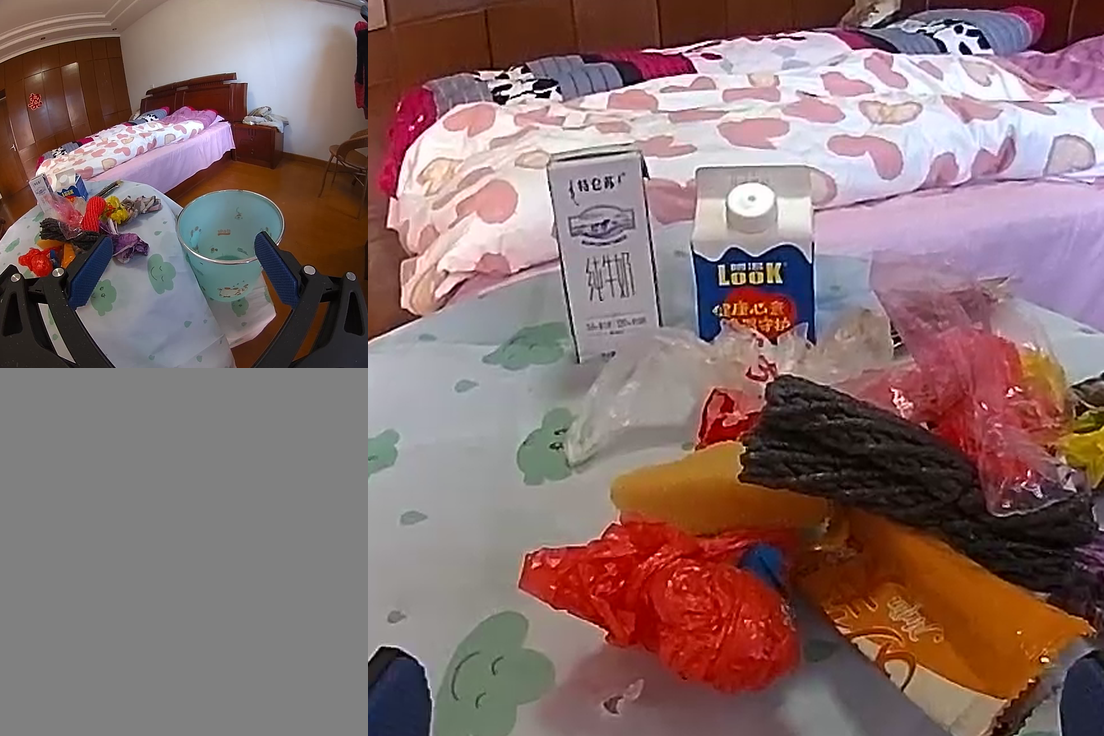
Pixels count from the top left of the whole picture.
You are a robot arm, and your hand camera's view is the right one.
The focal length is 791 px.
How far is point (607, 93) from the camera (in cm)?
156.7
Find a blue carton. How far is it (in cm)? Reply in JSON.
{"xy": [754, 258], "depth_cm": 46.0}
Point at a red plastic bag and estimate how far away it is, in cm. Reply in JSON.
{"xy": [693, 602], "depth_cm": 24.1}
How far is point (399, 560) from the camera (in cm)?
33.7
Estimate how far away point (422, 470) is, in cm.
39.8
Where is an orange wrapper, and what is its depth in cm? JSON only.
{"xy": [936, 621], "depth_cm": 23.5}
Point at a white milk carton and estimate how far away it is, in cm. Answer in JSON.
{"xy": [604, 254], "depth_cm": 45.4}
